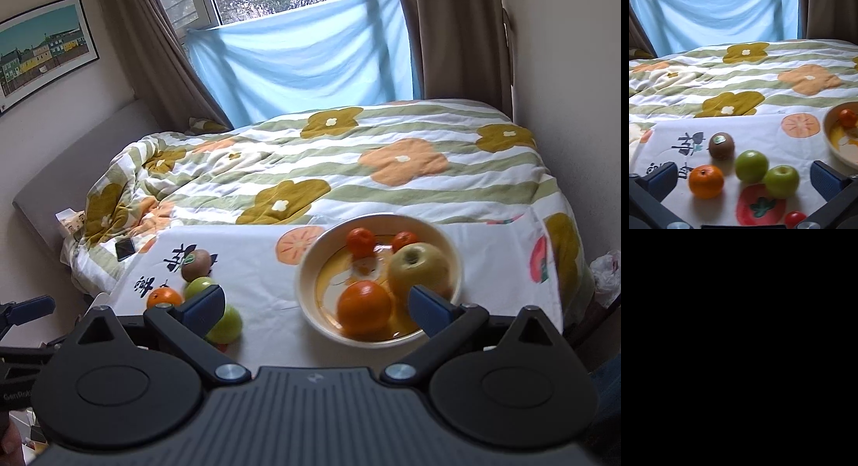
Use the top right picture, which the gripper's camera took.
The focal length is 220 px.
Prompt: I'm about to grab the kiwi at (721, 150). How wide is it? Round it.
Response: 0.05 m

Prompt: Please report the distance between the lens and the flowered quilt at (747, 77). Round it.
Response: 1.04 m

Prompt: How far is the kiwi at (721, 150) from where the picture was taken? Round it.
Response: 0.38 m

